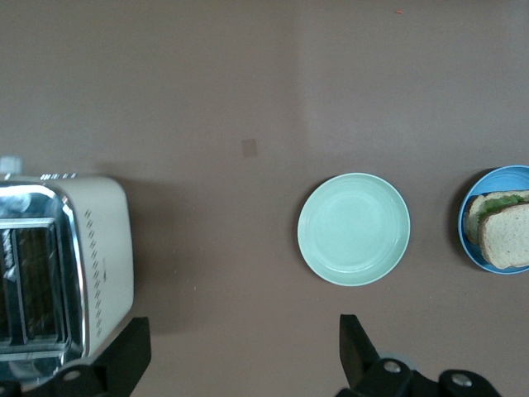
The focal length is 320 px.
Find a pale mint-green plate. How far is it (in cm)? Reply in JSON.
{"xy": [353, 227], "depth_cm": 56.6}
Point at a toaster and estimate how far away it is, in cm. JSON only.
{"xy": [67, 289], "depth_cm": 37.5}
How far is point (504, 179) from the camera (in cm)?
57.5
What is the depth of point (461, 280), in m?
0.599
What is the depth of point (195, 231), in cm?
55.8
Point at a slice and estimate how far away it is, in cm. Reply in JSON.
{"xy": [504, 229], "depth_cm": 53.5}
